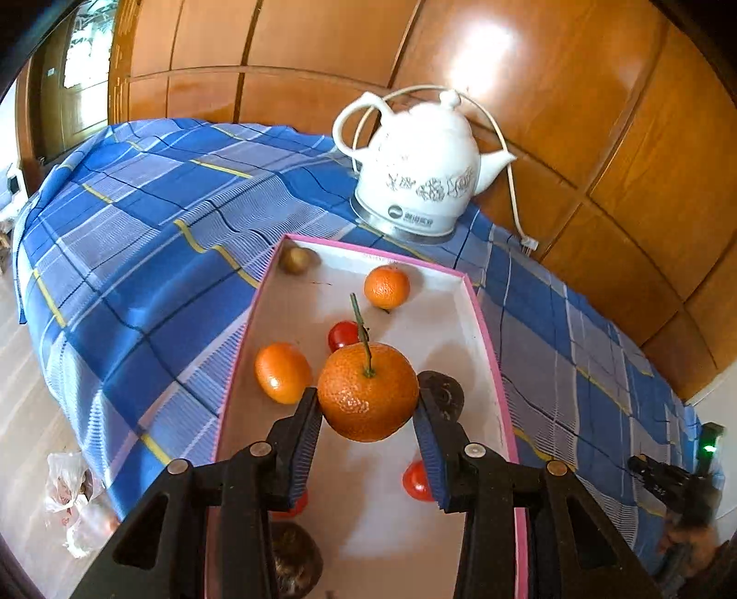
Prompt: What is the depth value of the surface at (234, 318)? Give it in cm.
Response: About 20.9 cm from the camera.

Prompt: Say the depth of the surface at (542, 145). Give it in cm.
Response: About 33.9 cm from the camera.

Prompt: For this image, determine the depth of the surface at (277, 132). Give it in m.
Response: Looks like 0.497 m.

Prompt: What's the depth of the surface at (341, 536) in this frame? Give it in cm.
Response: Somewhere near 13.1 cm.

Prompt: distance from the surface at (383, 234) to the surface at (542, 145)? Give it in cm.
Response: Best guess: 33.3 cm.

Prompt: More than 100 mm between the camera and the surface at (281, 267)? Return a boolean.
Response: True

